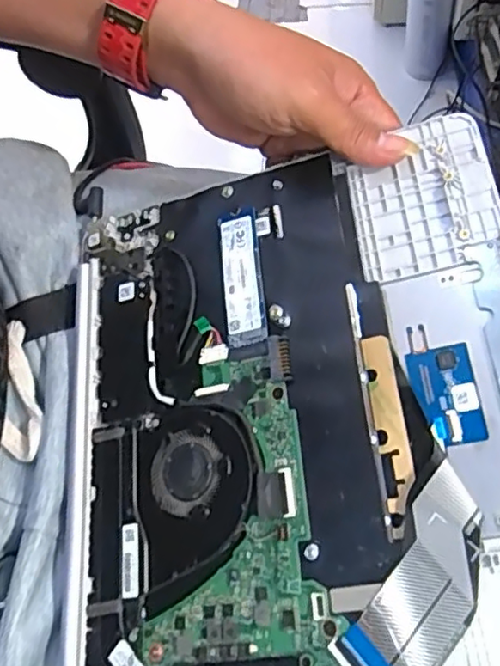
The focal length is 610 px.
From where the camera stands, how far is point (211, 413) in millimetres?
308

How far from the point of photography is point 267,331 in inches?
12.14

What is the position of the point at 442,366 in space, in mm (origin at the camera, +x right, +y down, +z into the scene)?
(88, 14, 274)

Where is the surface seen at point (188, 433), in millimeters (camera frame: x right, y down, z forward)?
(-29, 47, 312)

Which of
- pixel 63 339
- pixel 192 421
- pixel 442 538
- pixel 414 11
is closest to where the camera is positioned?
pixel 442 538

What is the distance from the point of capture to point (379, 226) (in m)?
0.302

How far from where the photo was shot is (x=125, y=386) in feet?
1.099

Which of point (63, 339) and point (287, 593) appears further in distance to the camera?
point (63, 339)

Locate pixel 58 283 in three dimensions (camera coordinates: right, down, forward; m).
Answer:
(-0.115, -0.032, 0.378)

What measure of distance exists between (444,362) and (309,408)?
0.067 metres

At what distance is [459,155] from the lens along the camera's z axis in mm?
294

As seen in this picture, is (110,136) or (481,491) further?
(110,136)

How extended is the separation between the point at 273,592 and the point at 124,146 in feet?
1.169

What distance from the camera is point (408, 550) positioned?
0.845ft

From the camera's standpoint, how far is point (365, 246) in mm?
301

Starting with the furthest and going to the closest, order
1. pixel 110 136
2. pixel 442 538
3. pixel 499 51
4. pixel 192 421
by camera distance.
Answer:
pixel 499 51
pixel 110 136
pixel 192 421
pixel 442 538

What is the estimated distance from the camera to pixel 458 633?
24.6cm

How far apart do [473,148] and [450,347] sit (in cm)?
10.4

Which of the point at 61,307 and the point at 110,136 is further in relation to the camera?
the point at 110,136

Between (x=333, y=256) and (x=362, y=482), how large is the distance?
10.9 centimetres

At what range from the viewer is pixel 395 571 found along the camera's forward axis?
256 millimetres

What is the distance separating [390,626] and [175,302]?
0.599 feet

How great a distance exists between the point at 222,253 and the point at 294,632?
17.8 centimetres
